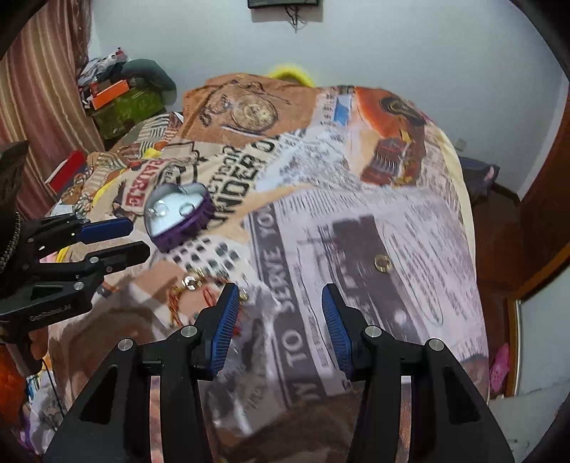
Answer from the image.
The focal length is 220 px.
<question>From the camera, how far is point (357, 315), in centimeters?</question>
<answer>~8.8 centimeters.</answer>
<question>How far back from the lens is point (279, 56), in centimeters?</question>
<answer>~101.1 centimeters.</answer>
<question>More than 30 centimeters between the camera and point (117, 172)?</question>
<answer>Yes.</answer>
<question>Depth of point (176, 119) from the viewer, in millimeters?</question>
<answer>~849 millimeters.</answer>
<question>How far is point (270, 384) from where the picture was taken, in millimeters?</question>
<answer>~127 millimeters.</answer>
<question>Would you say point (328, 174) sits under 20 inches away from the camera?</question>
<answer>Yes.</answer>
